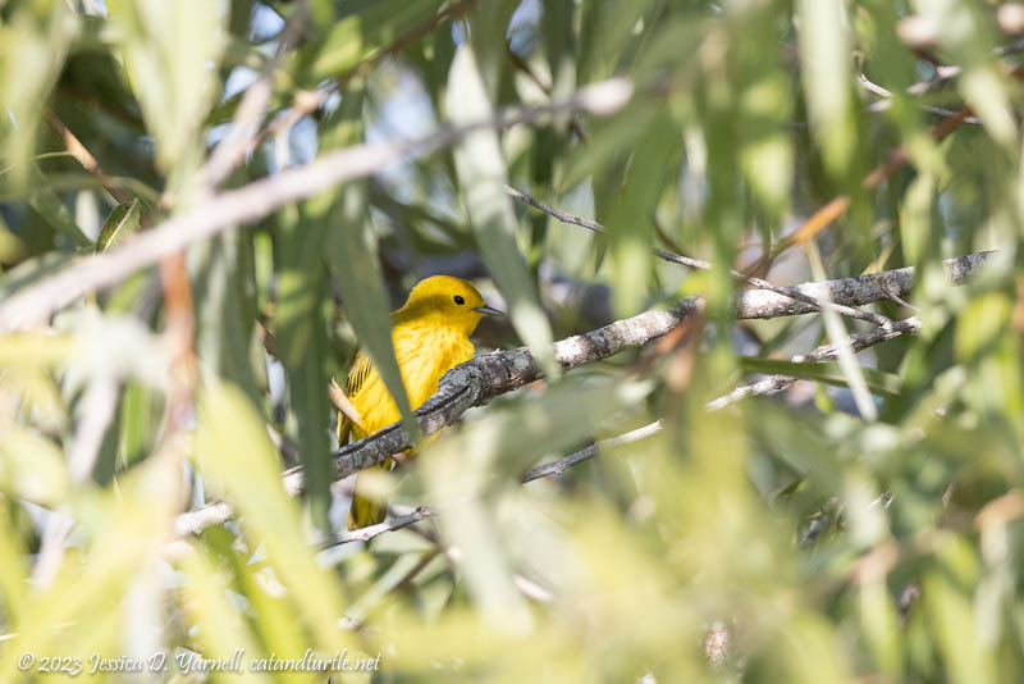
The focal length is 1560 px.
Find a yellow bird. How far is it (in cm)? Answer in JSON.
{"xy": [417, 363], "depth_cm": 65.0}
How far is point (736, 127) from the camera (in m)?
0.294
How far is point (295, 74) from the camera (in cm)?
33.6
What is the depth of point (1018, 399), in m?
0.302
